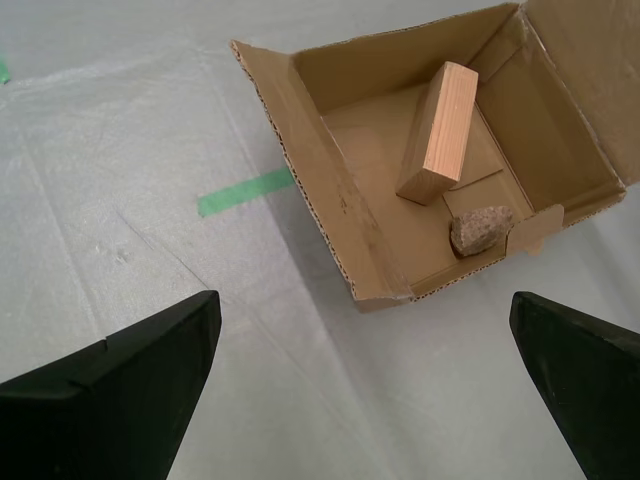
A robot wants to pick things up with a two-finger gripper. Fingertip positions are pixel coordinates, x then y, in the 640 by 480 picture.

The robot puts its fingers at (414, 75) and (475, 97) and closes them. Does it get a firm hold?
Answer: No

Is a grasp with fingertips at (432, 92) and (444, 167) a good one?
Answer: No

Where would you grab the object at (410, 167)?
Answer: [[399, 111], [472, 154]]

